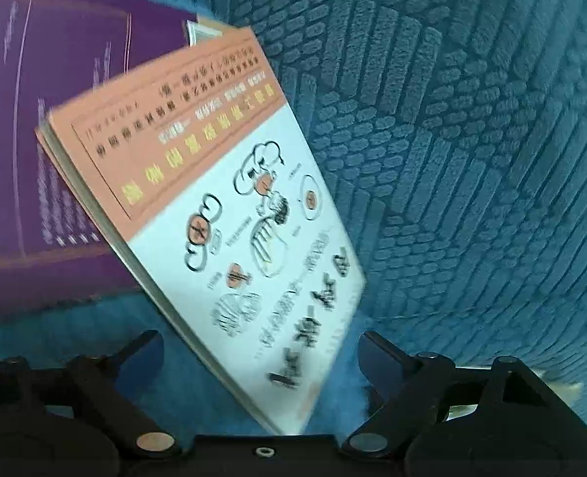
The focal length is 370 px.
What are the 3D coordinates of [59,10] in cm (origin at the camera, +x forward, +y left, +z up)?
(11.9, 9.9, 10.4)

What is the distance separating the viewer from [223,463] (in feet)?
0.181

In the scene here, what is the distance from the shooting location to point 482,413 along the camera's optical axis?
6.6 cm

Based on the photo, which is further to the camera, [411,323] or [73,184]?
[411,323]

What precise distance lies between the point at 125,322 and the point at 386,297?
22.2 cm

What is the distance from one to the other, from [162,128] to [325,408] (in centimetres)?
21.6

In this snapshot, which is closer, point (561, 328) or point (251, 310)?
point (251, 310)

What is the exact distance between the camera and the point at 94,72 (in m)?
0.135

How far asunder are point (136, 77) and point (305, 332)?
16.0 centimetres

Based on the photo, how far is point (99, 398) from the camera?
0.236ft

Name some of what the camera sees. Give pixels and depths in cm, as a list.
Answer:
- white-and-orange paperback [217,214]: 16.1 cm
- blue quilted sofa cover [485,136]: 20.1 cm

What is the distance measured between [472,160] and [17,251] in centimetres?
24.2

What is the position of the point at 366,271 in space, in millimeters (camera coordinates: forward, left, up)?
(304, -60, -27)

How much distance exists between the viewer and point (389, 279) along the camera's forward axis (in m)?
0.298

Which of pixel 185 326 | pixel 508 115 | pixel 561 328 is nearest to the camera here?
pixel 185 326

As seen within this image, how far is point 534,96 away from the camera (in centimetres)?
17.1

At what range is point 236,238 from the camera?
170mm

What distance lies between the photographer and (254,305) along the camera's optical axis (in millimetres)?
176
